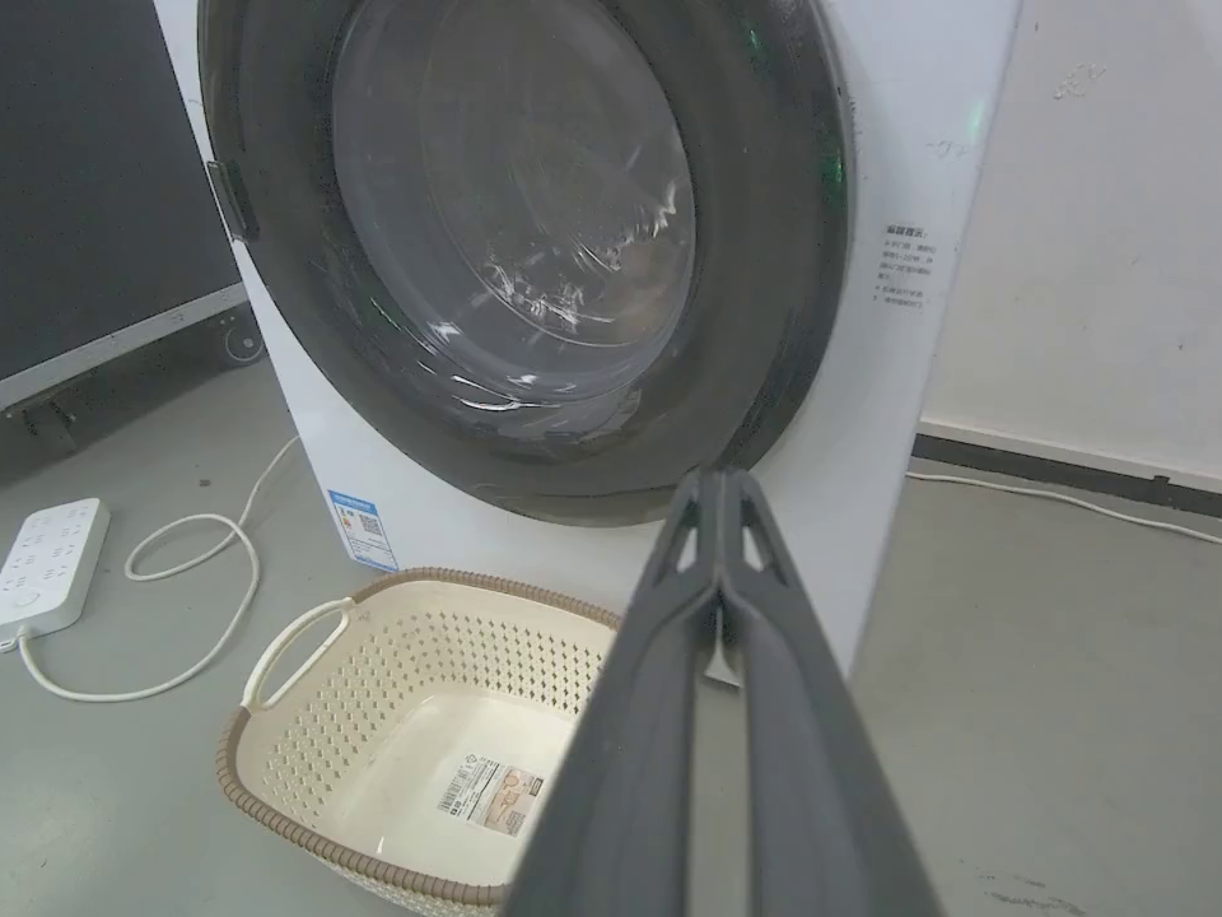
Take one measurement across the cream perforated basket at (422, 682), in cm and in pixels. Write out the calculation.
True size ≈ 25.2 cm
Edges: (339, 872), (470, 573)
Apparent size = √((470 − 339)² + (872 − 573)²) = 326 px
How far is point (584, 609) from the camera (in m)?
0.55
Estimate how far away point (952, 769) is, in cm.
59.9
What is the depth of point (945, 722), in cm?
64.2
